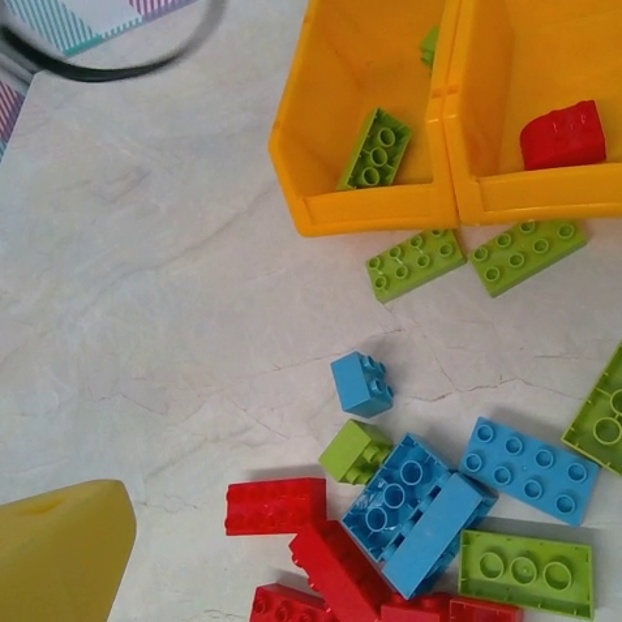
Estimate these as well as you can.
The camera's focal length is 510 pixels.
Shove the lime green brick @ (530, 573) toward the light blue brick @ (430, 544): does it go right or left in this picture? -> left
If the robot finishes with the lime green brick @ (530, 573) and moves on to the light blue brick @ (430, 544), is its sideways motion in the image to the left or right? -> left
